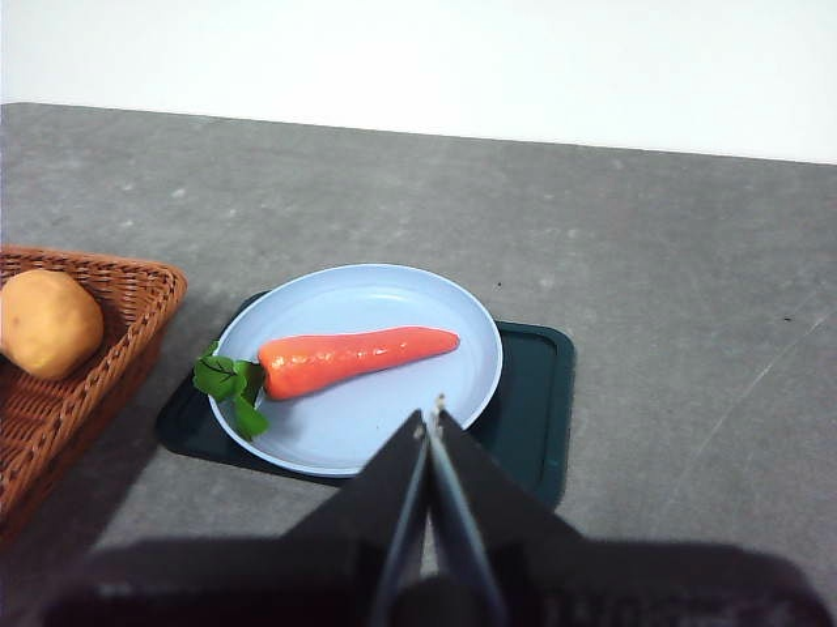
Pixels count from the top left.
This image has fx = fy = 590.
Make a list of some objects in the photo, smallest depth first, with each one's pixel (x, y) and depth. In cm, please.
brown wicker basket: [127, 332], 37.3 cm
orange carrot: [294, 366], 38.3 cm
light blue plate: [332, 431], 38.3 cm
dark green tray: [525, 426], 38.5 cm

